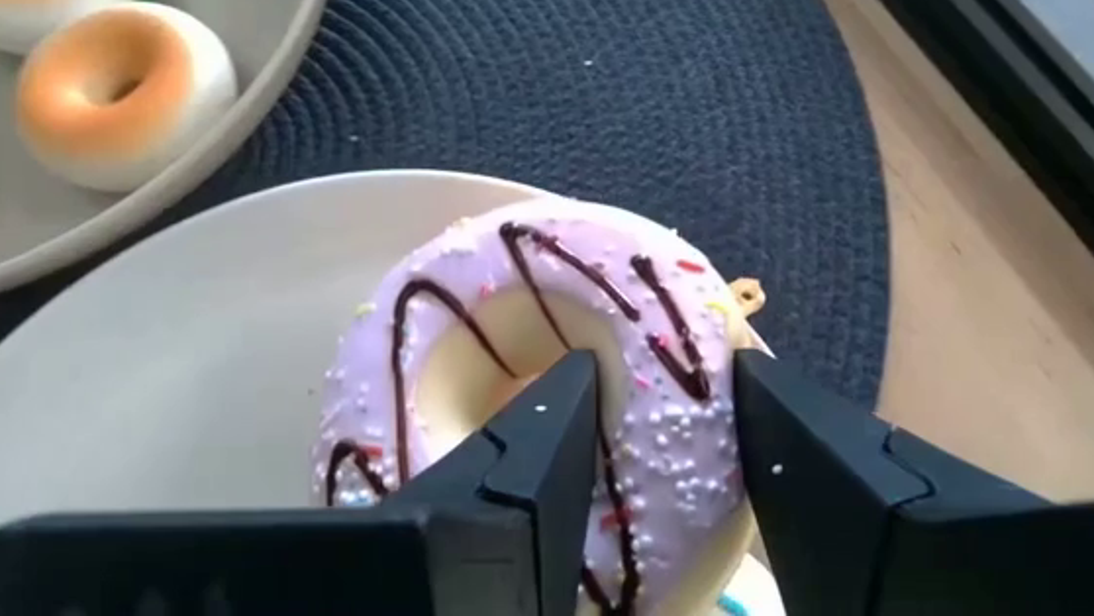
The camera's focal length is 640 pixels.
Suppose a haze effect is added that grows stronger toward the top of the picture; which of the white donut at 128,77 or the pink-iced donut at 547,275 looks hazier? The white donut.
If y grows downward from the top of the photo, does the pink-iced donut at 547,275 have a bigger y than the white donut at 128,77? Yes.
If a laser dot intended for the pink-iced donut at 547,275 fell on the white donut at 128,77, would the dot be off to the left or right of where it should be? Left.
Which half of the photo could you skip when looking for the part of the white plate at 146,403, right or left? Right.
